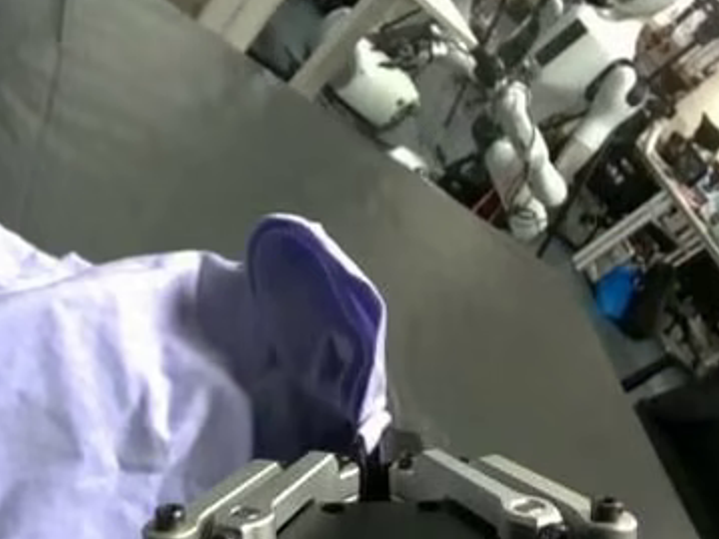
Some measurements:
The camera's distance to the spot at (x=513, y=219) comes out to 231.1 centimetres.
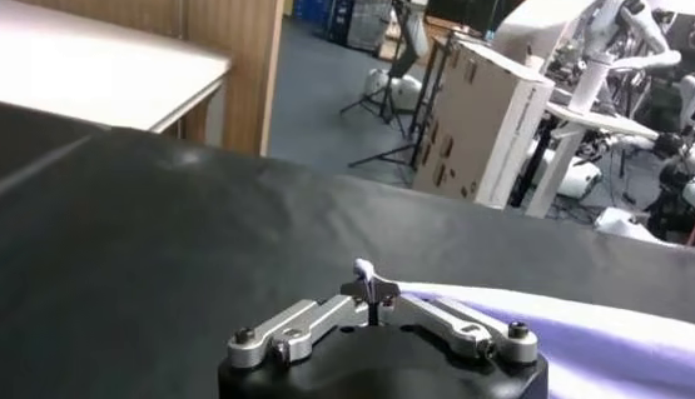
The camera's distance to the spot at (x=466, y=58) comes out to 161.0 centimetres.
